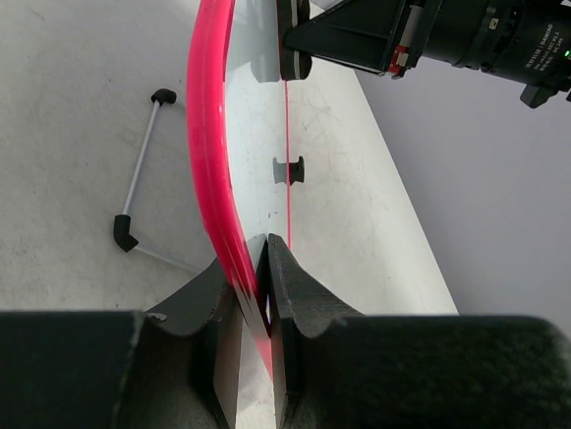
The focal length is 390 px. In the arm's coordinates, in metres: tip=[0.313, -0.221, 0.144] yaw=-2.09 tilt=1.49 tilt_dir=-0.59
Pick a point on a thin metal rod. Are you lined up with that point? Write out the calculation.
Thin metal rod: pixel (156, 105)
Where the gripper would land if lowered straight down: (99, 318)
Gap right in the picture ~ 0.007 m
Gap up in the picture ~ 0.186 m
Picture right, in the arm's axes = (cos(yaw), sin(yaw)) = (cos(-2.09), sin(-2.09)) = (-0.496, -0.868)
Picture up, in the arm's axes = (-sin(yaw), cos(yaw)) = (0.868, -0.496)
Move = gap right * picture right + gap up * picture up = 0.007 * (-0.496, -0.868) + 0.186 * (0.868, -0.496) = (0.158, -0.098) m
Goal = tip + move = (0.313, -0.221) + (0.158, -0.098) = (0.471, -0.319) m
Length of the move = sqrt(0.158**2 + (-0.098)**2) = 0.186 m
Lined up (within 0.02 m)? 0.186 >= 0.02, so no
